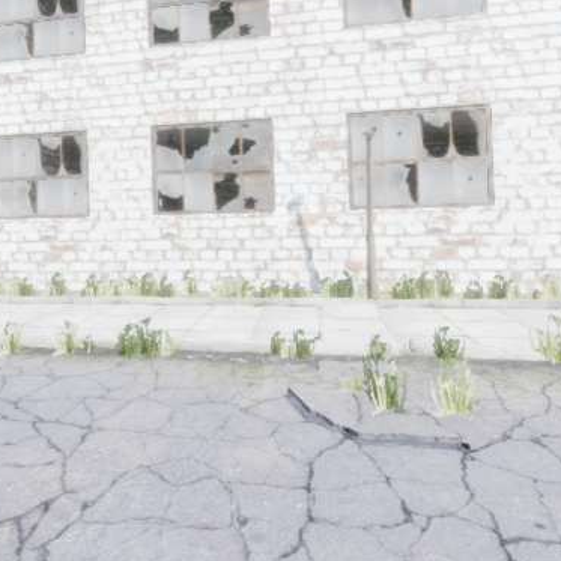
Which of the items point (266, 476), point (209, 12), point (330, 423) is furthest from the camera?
point (209, 12)

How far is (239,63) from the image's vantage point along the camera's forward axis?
10.3 metres

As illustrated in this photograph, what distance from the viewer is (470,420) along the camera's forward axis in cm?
447

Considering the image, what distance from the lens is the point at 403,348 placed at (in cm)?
633

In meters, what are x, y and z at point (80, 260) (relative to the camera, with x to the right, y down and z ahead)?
(-4.89, -0.49, 11.26)

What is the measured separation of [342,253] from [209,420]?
6.94 meters

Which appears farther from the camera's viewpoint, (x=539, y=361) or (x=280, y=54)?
(x=280, y=54)

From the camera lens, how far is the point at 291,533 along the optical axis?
3.01 m

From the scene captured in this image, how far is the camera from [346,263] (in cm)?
1086

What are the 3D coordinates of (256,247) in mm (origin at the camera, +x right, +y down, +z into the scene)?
(-588, -800, 10931)

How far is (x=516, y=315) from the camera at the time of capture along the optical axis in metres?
8.66

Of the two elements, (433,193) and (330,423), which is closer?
(330,423)

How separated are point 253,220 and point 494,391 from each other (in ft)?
21.9

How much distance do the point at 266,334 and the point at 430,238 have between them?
16.5ft

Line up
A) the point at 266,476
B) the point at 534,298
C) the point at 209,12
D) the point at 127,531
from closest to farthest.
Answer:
1. the point at 127,531
2. the point at 266,476
3. the point at 534,298
4. the point at 209,12

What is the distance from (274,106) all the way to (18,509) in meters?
9.21

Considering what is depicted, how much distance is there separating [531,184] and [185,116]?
294 inches

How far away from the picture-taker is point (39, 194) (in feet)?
49.3

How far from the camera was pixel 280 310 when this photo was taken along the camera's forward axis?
903cm

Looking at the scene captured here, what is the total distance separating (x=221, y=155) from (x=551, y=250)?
42.7 ft

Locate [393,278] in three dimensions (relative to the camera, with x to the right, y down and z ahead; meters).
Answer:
(2.34, -0.12, 10.84)

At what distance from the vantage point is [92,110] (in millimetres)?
10692

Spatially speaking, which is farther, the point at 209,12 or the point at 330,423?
the point at 209,12
